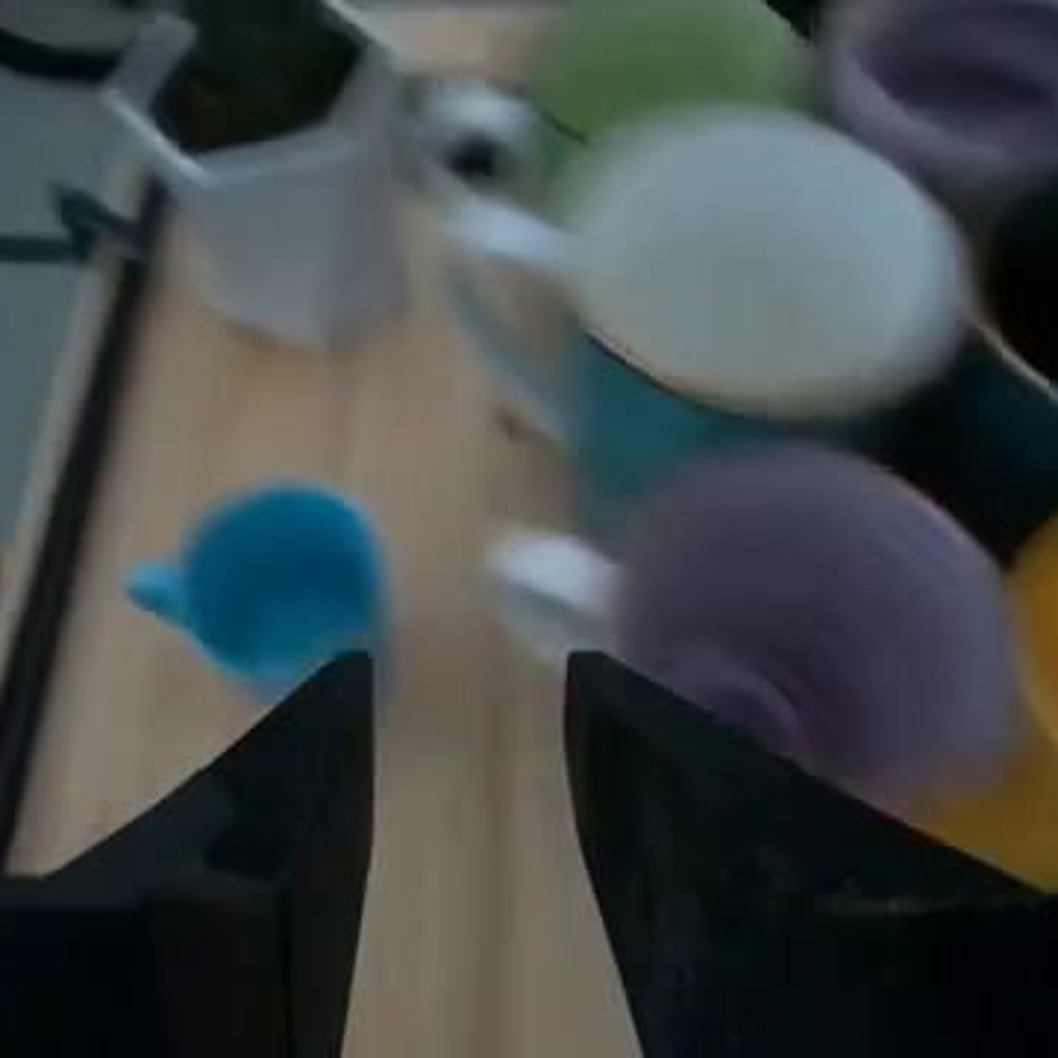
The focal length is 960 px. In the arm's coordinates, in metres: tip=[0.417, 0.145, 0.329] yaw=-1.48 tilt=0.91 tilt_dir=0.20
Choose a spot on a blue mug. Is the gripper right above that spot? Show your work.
Blue mug: pixel (268, 589)
Spot straight below the gripper: (531, 1001)
Gap right in the image ≈ -0.105 m
Gap up in the image ≈ 0.161 m
Image right, in the arm's axes = (cos(yaw), sin(yaw)) = (cos(-1.48), sin(-1.48)) = (0.091, -0.996)
Image up, in the arm's axes = (-sin(yaw), cos(yaw)) = (0.996, 0.091)
Move = gap right × image right + gap up × image up = -0.105 × (0.091, -0.996) + 0.161 × (0.996, 0.091) = (0.151, 0.119) m
Goal = tip + move = (0.417, 0.145) + (0.151, 0.119) = (0.568, 0.264) m
Distance to move = √(0.151² + 0.119²) = 0.192 m
Lined up (within 0.02 m)? 0.192 ≥ 0.02, so no
